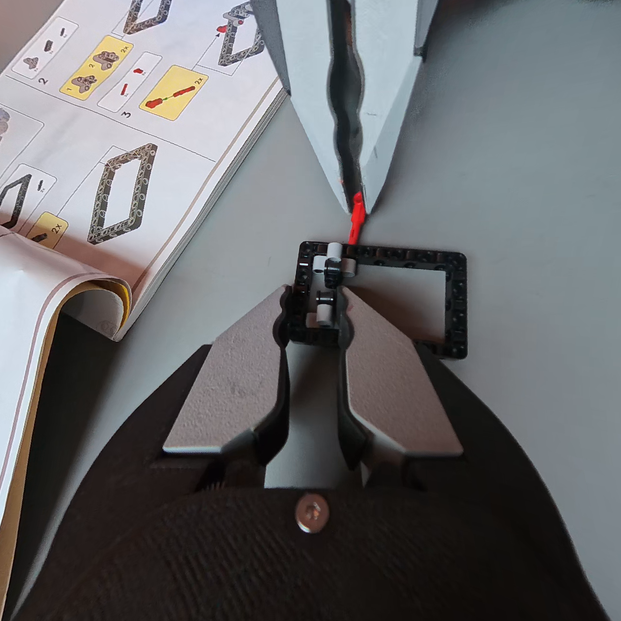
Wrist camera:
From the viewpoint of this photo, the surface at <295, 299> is fifteen centimetres away.
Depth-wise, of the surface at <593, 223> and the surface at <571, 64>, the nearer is the surface at <593, 223>.
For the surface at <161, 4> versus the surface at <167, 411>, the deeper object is the surface at <161, 4>.
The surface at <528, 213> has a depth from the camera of sixteen centimetres.
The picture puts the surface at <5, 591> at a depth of twelve centimetres.
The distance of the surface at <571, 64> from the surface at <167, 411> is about twenty-nine centimetres.
